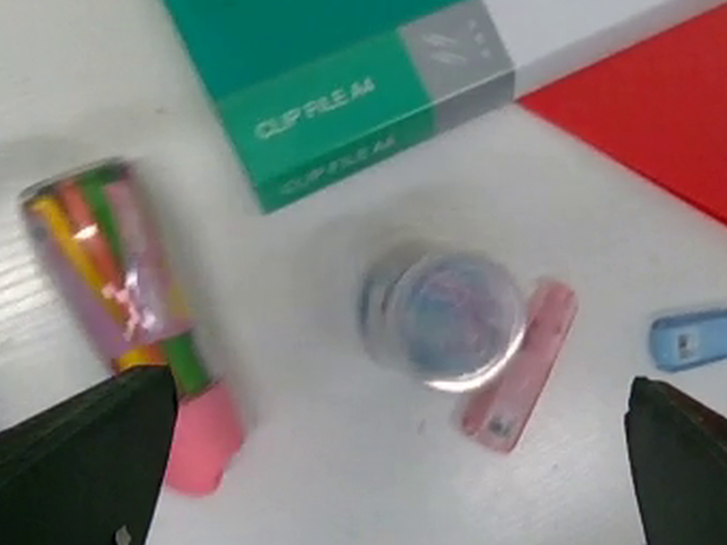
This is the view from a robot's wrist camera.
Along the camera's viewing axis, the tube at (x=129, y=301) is 313mm out.
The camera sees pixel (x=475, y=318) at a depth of 345mm.
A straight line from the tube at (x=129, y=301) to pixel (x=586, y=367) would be 220mm long.
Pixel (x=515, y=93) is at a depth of 385mm.
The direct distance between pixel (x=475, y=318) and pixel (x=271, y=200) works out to 99mm.
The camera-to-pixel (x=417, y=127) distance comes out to 371mm.
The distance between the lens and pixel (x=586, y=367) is 408mm.
